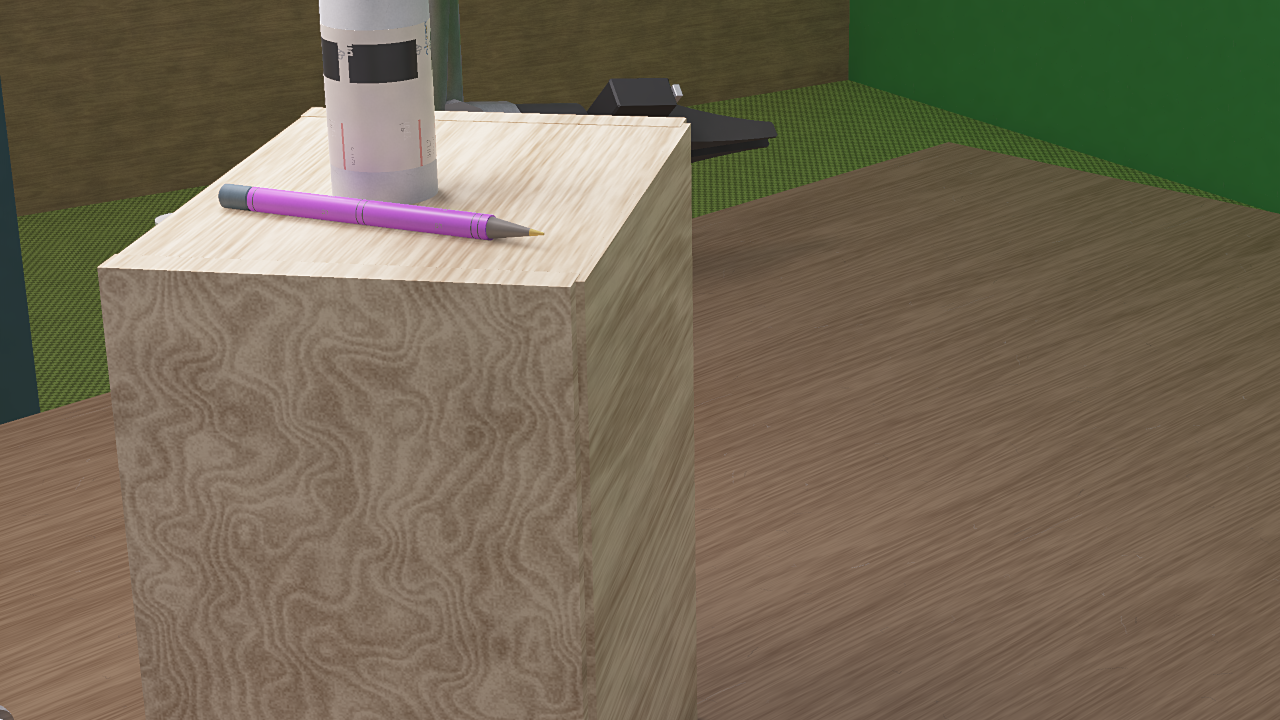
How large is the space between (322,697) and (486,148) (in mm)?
262

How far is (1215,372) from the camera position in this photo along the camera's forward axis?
162.1 cm

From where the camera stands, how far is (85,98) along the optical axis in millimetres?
4839

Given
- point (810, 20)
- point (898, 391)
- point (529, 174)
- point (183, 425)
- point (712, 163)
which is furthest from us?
point (810, 20)

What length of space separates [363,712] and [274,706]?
3.7cm

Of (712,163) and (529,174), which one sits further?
(712,163)

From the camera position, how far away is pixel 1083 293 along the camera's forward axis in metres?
1.794

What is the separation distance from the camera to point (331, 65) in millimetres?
910

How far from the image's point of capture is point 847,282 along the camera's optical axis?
1.831 meters

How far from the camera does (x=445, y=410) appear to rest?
0.845 meters

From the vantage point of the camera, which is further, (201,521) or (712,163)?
(712,163)

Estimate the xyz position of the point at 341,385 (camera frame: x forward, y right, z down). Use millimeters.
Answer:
(850, -113, 10)

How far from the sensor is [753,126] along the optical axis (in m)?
1.787

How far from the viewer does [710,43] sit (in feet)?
18.505

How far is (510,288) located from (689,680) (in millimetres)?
360

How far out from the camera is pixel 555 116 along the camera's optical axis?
106.1 cm

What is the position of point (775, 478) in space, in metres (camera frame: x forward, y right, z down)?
(1.454, 0.088, 0.077)

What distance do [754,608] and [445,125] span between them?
374 mm

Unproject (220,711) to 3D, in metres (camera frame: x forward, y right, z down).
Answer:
(0.911, -0.171, 0.143)

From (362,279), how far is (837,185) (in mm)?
1310

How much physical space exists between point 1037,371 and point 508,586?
33.06 inches

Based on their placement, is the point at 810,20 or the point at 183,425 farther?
the point at 810,20

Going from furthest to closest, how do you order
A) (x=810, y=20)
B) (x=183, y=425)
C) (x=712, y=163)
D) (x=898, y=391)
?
(x=810, y=20), (x=712, y=163), (x=898, y=391), (x=183, y=425)
